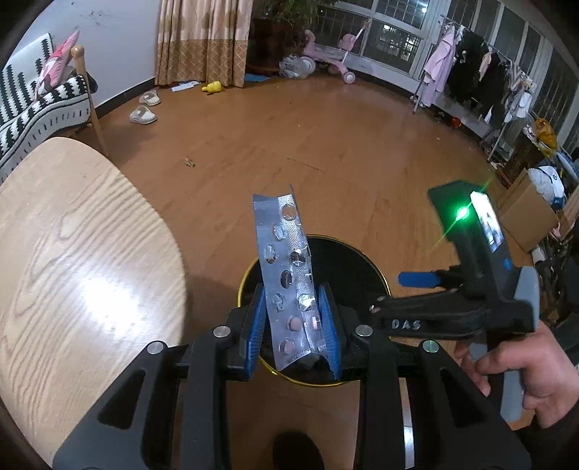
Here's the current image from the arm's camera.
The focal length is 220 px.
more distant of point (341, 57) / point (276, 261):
point (341, 57)
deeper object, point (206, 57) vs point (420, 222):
point (206, 57)
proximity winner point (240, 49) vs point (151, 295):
point (151, 295)
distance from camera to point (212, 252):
23.9 inches
